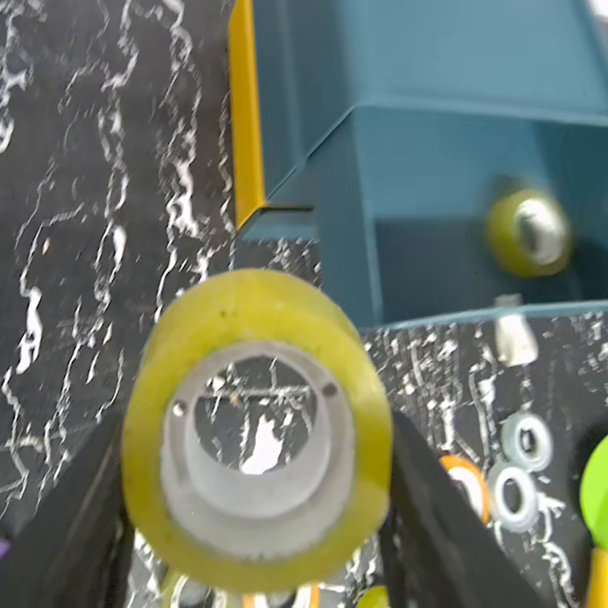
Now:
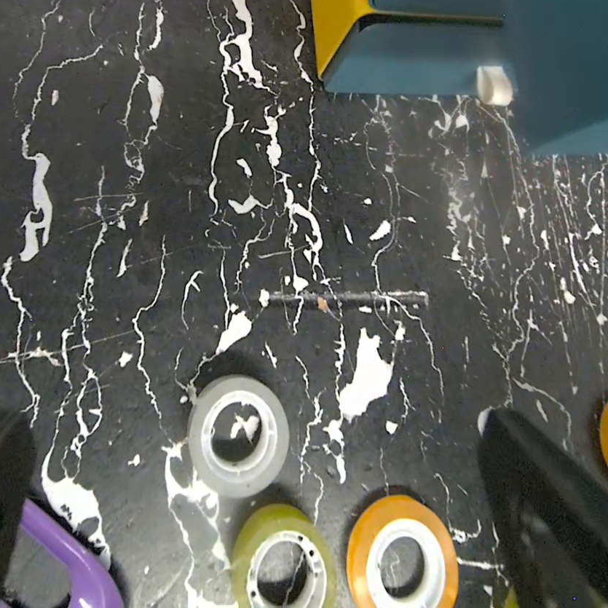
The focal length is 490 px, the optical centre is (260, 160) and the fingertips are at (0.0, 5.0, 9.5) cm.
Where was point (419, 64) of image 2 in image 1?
[304, 227]
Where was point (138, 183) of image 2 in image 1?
[104, 311]
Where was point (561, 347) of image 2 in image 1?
[402, 426]
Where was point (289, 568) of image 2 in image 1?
[200, 596]
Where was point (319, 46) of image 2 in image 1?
[238, 205]
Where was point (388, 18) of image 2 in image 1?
[279, 209]
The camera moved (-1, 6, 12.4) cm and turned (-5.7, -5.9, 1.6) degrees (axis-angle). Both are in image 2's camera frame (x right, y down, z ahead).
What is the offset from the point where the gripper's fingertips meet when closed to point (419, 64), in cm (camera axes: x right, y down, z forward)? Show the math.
Match in image 1: (304, 227)
Lens distortion: small, but non-square pixels can throw off triangulation
Depth by eye ≈ 27.0 cm
Right of the camera ≈ 8.8 cm
Down from the camera ≈ -5.0 cm
From the fingertips = (right, down, depth) - fingertips = (8.8, -5.0, 27.0) - (0.0, 5.0, 9.5) = (8.8, -10.0, 17.5) cm
Between the fingers? no
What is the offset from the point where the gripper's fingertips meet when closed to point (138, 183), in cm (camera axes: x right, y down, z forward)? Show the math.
Match in image 1: (104, 311)
Lens distortion: small, but non-square pixels can throw off triangulation
Depth by eye ≈ 26.2 cm
Right of the camera = (x - centre x) * depth / focal length = (138 - 260) * 26.2 / 490 = -6.5 cm
Down from the camera = (y - centre y) * depth / focal length = (183 - 160) * 26.2 / 490 = 1.2 cm
From the fingertips = (right, down, depth) - fingertips = (-6.5, 1.2, 26.2) - (0.0, 5.0, 9.5) = (-6.5, -3.8, 16.7) cm
Between the fingers? no
